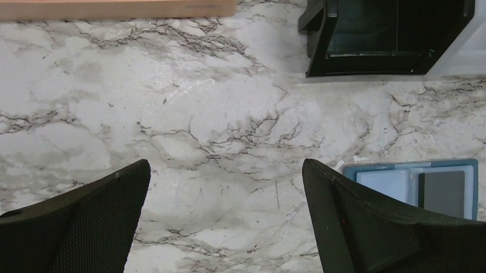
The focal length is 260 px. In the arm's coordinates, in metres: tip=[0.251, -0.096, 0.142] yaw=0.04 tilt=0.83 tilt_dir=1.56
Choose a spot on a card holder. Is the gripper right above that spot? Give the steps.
Card holder: at (416, 186)
Going straight down, the gripper lands at: (223, 143)
Offset right in the image ≈ 0.213 m
Offset up in the image ≈ -0.048 m
Image right, in the arm's axes = (cos(yaw), sin(yaw)) = (cos(0.04), sin(0.04)) = (0.999, 0.040)
Image up, in the arm's axes = (-sin(yaw), cos(yaw)) = (-0.040, 0.999)
Move = offset right * image right + offset up * image up = 0.213 * (0.999, 0.040) + (-0.048) * (-0.040, 0.999) = (0.215, -0.039) m
Target = tip + move = (0.251, -0.096) + (0.215, -0.039) = (0.466, -0.135) m
Distance to move = sqrt(0.215^2 + (-0.039)^2) = 0.219 m
Lined up (within 0.02 m)? 0.219 >= 0.02, so no
